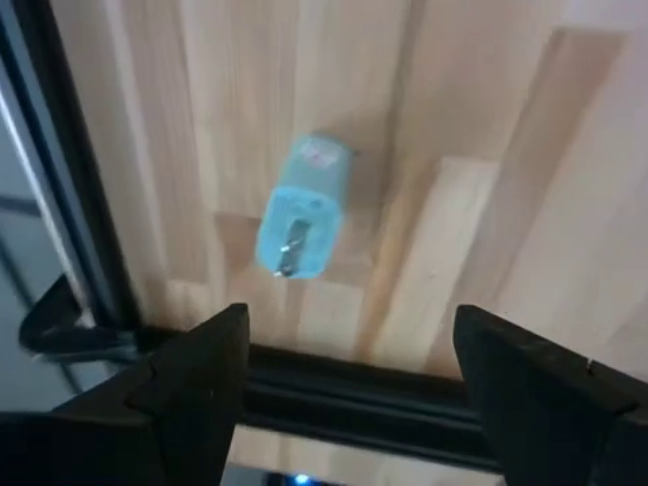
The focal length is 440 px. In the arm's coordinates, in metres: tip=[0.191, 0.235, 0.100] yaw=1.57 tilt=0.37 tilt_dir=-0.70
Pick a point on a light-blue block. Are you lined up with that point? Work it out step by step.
Light-blue block: at (304, 209)
Going straight down, the gripper lands at: (395, 158)
Error right in the picture ≈ -0.028 m
Error up in the picture ≈ -0.004 m
Picture right, in the arm's axes = (cos(yaw), sin(yaw)) = (cos(1.57), sin(1.57)) = (0.001, 1.000)
Picture up, in the arm's axes = (-sin(yaw), cos(yaw)) = (-1.000, 0.001)
Move = error right * picture right + error up * picture up = -0.028 * (0.001, 1.000) + (-0.004) * (-1.000, 0.001) = (0.004, -0.028) m
New position = tip + move = (0.191, 0.235) + (0.004, -0.028) = (0.195, 0.207) m
Length of the move = sqrt(0.004^2 + (-0.028)^2) = 0.028 m
Lined up (within 0.02 m)? 0.028 >= 0.02, so no
